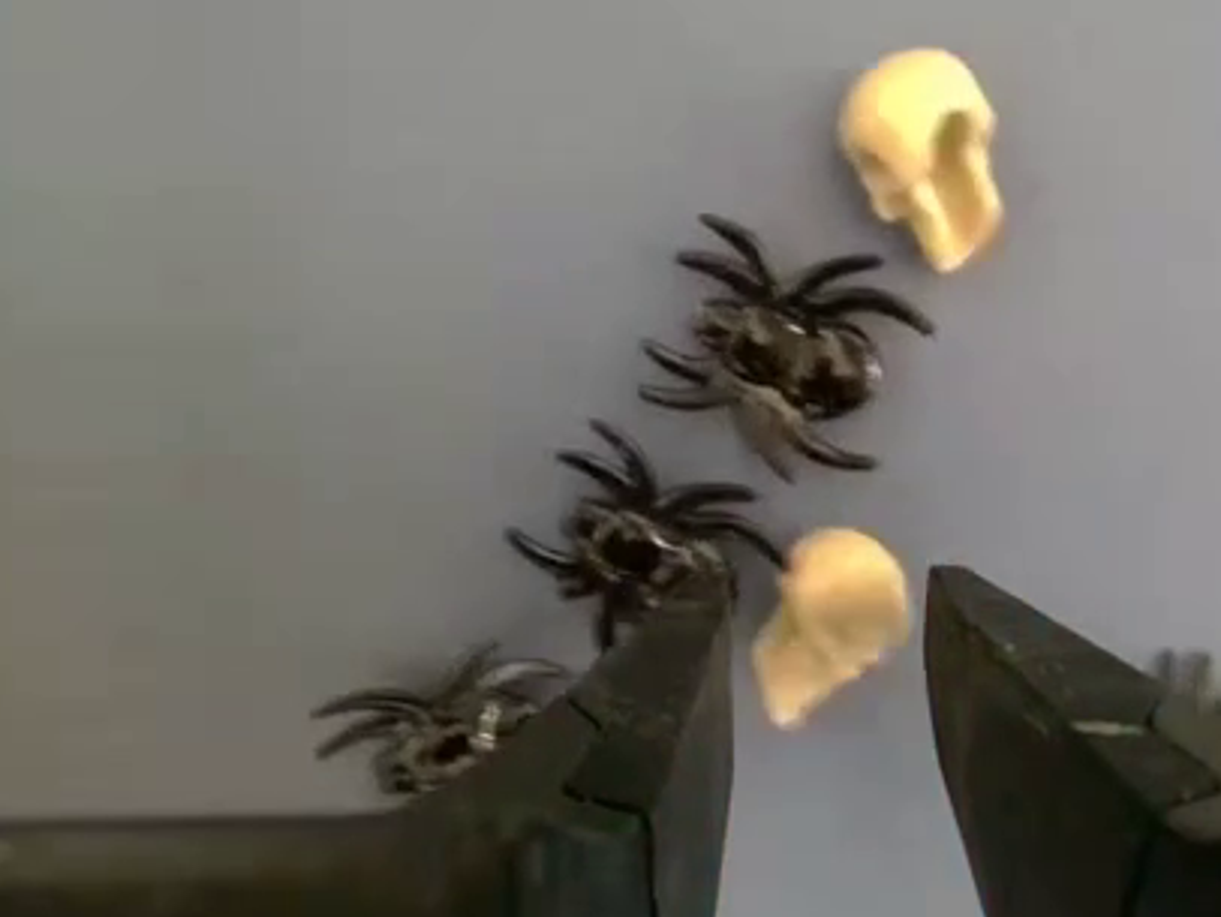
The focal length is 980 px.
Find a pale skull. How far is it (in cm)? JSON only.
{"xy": [918, 115], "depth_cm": 10.3}
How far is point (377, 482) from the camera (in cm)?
11.8
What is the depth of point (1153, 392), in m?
0.131
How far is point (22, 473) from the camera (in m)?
0.112
